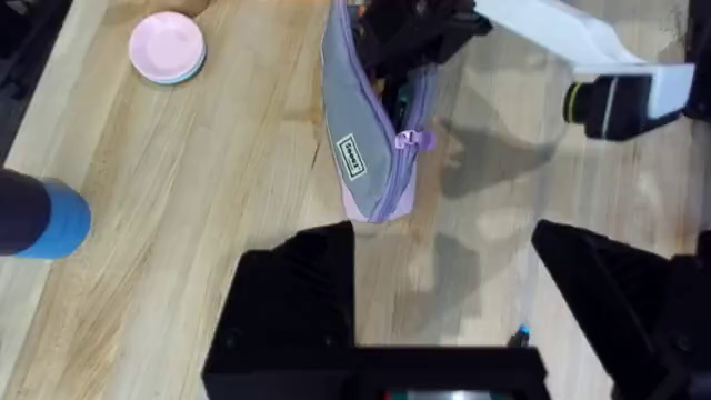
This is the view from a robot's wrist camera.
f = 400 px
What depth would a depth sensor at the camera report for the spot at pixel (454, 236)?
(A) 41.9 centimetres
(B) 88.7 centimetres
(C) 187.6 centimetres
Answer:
A
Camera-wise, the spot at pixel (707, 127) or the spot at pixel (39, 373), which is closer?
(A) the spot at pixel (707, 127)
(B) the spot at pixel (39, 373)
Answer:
B
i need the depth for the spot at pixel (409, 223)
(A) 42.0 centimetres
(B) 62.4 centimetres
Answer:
A
